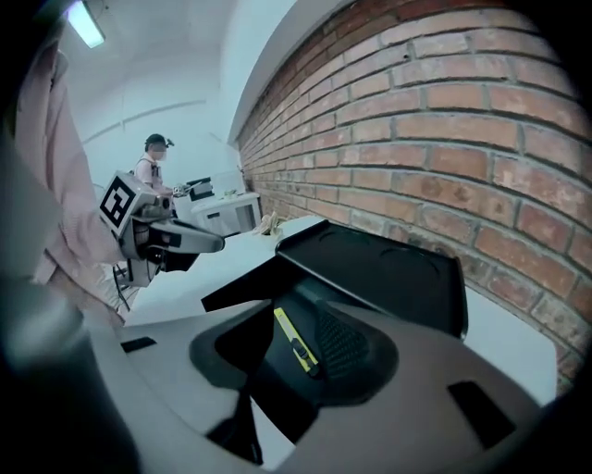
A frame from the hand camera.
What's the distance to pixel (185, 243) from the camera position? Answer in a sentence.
Relative to the camera, pixel (185, 243) sits at a depth of 6.3 in.
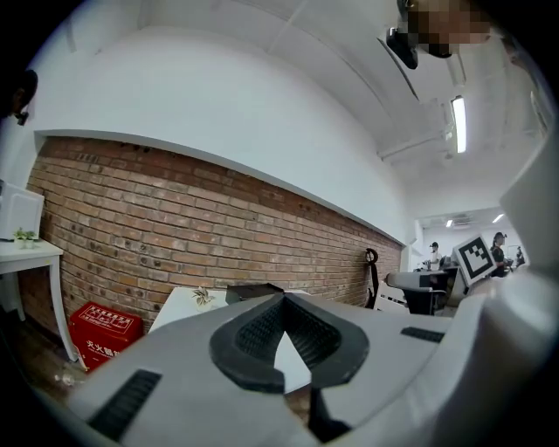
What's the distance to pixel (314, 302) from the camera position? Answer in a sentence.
Relative to the camera, pixel (314, 302) sits at a depth of 3.4 in.
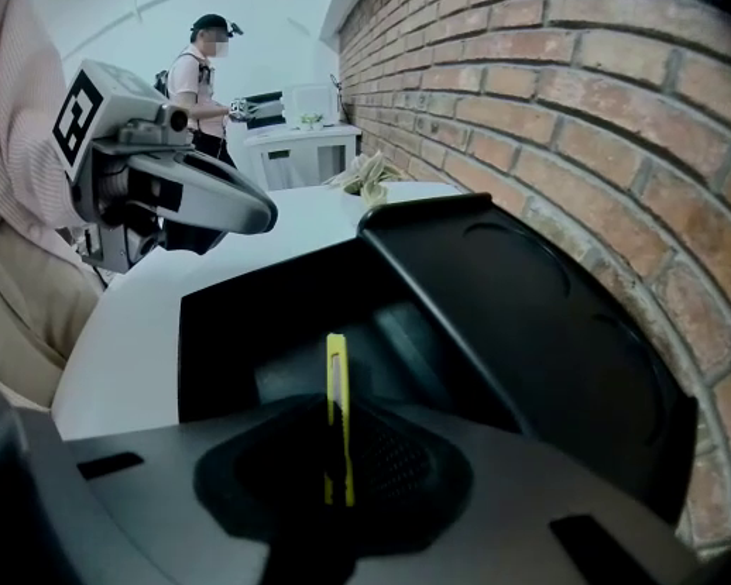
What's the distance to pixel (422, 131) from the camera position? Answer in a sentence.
Relative to the camera, pixel (422, 131) sits at a depth of 18.7 in.
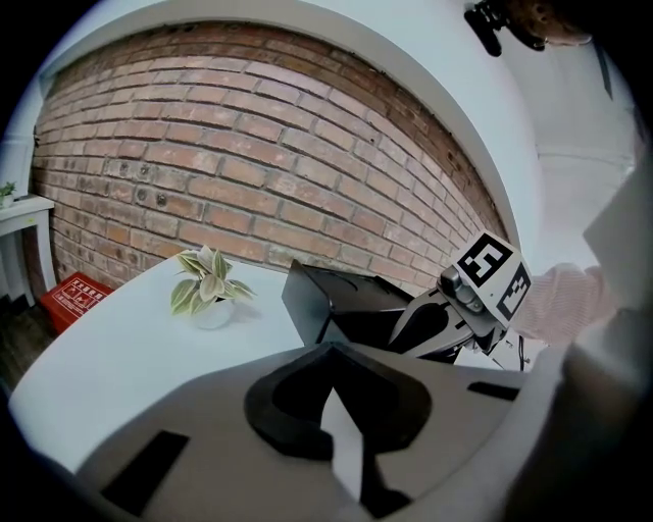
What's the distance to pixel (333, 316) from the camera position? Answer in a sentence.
Relative to the camera, pixel (333, 316) sits at a depth of 6.4 in.
